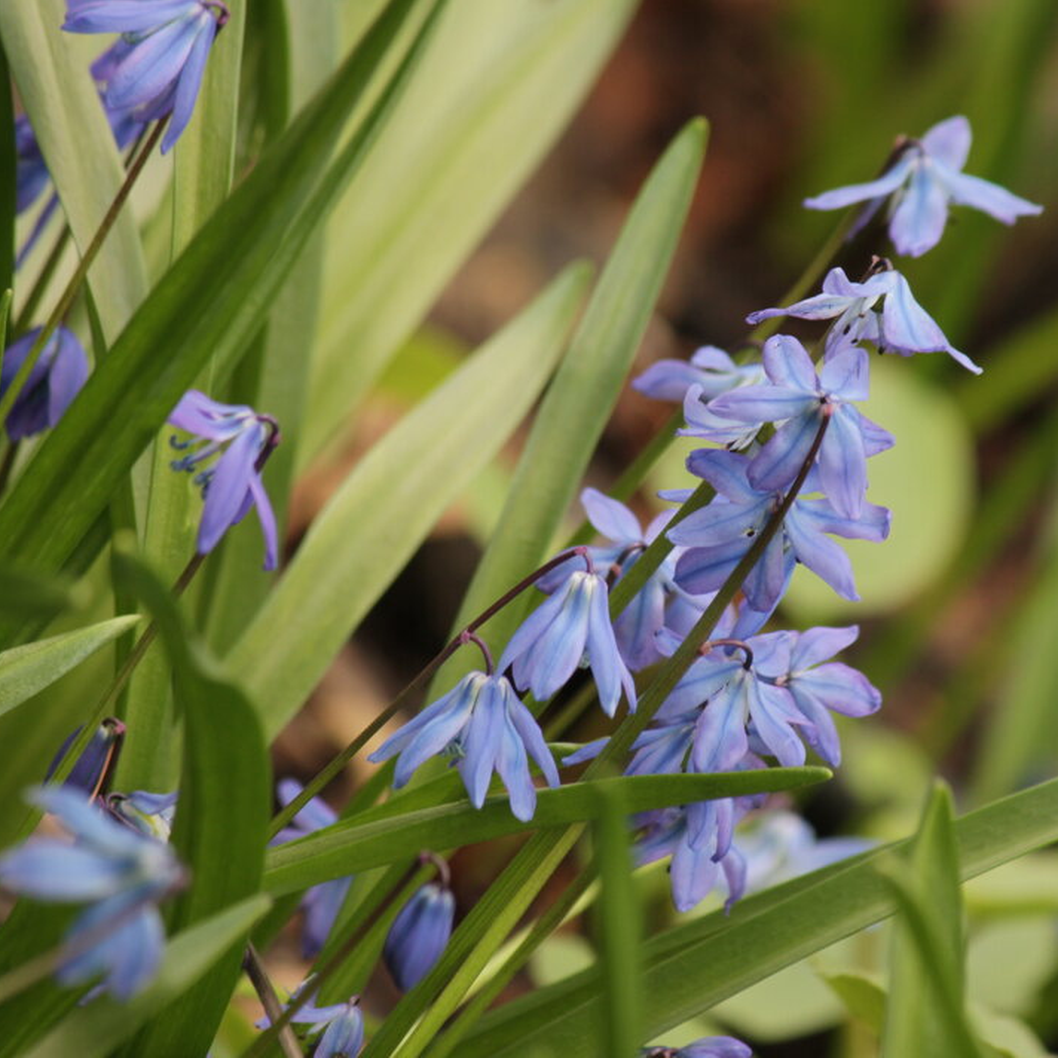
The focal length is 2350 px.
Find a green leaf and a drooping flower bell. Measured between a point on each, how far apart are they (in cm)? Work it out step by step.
Green leaf: pixel (495, 819), depth ≈ 23.7 cm
Drooping flower bell: pixel (929, 189), depth ≈ 26.0 cm
Offset in the image plane ≈ 8.1 cm
Depth offset = 26.0 − 23.7 = 2.3 cm
Straight-line distance = √(offset in the image plane² + depth offset²) = √(8.1² + 2.3²) = 8.4 cm
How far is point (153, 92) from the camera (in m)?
0.25
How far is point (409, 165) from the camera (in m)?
0.35
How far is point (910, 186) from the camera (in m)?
0.26
